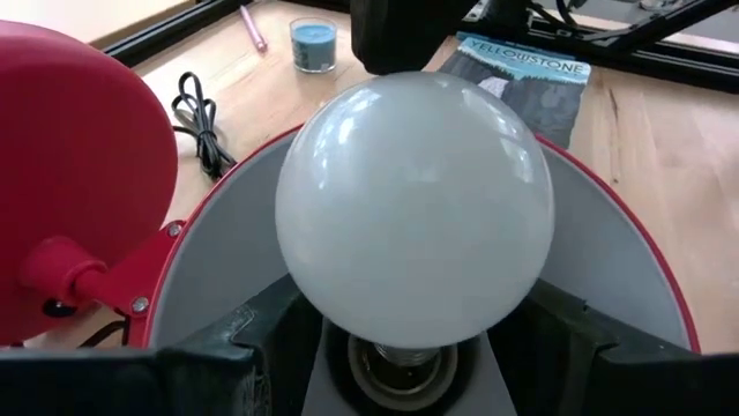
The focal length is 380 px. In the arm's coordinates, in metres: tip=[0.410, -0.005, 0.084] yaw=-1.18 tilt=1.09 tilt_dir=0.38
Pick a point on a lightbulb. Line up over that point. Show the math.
Lightbulb: pixel (412, 208)
Where the gripper would land: (406, 276)
Gap right in the picture ≈ -0.004 m
Gap up in the picture ≈ -0.015 m (measured parallel to the ground, though from here the point appears above the landing spot)
Picture right, in the arm's axes = (cos(yaw), sin(yaw)) = (cos(-1.18), sin(-1.18)) = (0.381, -0.925)
Picture up, in the arm's axes = (-sin(yaw), cos(yaw)) = (0.925, 0.381)
Move = gap right · picture right + gap up · picture up = -0.004 · (0.381, -0.925) + (-0.015) · (0.925, 0.381) = (-0.015, -0.002) m
New position = tip + move = (0.410, -0.005) + (-0.015, -0.002) = (0.395, -0.007) m
Distance to move = √((-0.015)² + (-0.002)²) = 0.015 m
Lined up before moving (within 0.02 m)? 0.015 < 0.02, so yes
